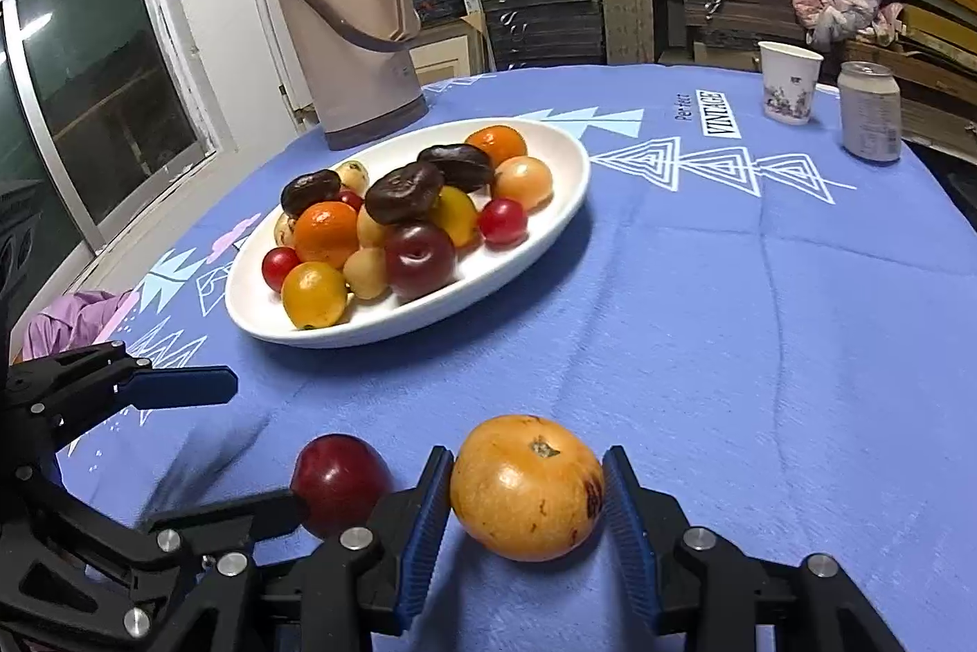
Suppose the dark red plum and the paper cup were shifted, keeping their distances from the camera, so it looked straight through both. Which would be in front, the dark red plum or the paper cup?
the dark red plum
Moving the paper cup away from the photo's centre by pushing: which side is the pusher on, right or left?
left
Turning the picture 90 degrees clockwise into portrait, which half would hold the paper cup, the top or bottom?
bottom
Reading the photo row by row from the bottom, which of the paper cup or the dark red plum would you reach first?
the dark red plum
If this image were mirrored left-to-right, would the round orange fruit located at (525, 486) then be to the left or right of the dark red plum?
left
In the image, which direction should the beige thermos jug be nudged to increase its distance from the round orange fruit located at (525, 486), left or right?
left
